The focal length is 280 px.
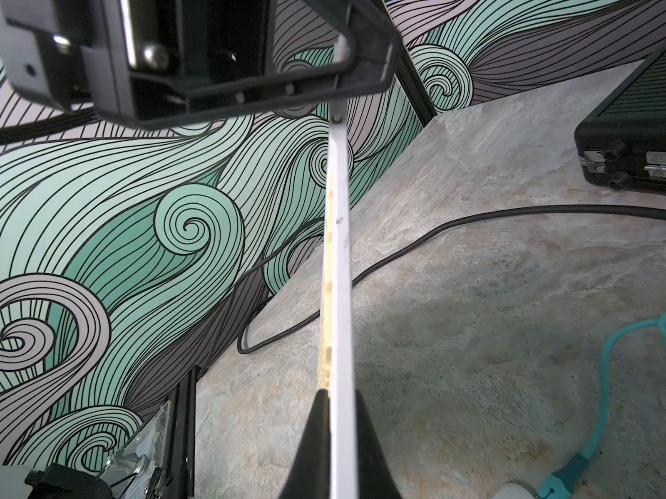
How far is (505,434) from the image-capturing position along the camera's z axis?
18.3 cm

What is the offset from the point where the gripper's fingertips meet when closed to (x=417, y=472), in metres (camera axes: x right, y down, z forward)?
(0.058, 0.097, 0.104)

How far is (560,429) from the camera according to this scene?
0.169 m

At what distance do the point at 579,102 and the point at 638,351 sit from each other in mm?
319

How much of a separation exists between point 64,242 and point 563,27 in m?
0.789

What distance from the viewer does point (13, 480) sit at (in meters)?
0.227

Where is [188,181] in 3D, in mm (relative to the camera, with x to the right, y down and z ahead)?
(-253, -112, 491)

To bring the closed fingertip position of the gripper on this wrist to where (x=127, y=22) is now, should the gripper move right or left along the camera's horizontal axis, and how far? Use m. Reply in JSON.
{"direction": "left", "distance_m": 0.055}

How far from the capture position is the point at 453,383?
0.225 meters

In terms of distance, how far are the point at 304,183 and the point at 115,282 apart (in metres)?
0.373

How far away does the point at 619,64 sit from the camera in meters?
0.369

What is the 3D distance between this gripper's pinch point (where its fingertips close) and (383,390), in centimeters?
18.3

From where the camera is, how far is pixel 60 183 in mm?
414

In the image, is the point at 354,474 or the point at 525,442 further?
the point at 525,442

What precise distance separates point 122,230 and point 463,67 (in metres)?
0.668

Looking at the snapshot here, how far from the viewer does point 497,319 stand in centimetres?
23.5

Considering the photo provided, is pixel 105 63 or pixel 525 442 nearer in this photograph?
pixel 105 63

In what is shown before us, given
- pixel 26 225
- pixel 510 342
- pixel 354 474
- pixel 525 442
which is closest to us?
pixel 354 474

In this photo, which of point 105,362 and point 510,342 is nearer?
point 510,342

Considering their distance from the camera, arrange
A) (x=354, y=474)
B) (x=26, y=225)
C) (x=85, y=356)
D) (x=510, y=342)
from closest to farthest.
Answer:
(x=354, y=474) → (x=510, y=342) → (x=26, y=225) → (x=85, y=356)

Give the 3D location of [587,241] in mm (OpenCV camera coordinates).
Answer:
(212, -6, 232)

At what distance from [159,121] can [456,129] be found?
1.743 ft

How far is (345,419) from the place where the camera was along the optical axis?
65mm

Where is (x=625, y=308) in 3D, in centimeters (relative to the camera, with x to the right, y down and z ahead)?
(19.6, 3.7, 18.7)

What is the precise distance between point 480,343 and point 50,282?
1.931 feet

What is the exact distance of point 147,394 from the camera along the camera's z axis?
0.524 meters

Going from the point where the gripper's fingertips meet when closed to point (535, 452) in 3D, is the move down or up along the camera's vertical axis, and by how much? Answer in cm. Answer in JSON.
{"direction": "down", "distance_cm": 6.5}
